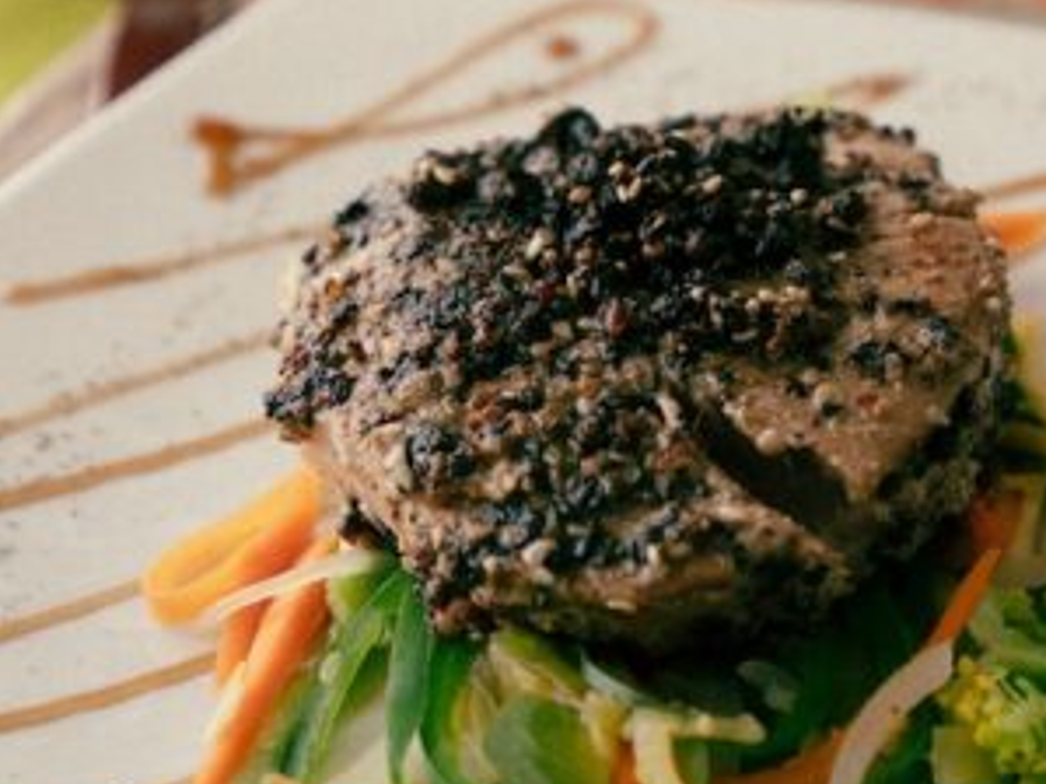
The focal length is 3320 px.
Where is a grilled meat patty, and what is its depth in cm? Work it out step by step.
Pixel: (652, 365)
Edge pixels: (271, 404), (1002, 337)
Size in the image = sqrt((1002 - 271)^2 + (404 - 337)^2) = 734 px
Physical size ≈ 9.1 cm
Depth = focal length * physical size / size in the image = 3320 * 9.1 / 734 = 41.2 cm
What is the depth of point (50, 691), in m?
0.411
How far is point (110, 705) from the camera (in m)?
0.409
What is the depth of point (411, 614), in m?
0.408
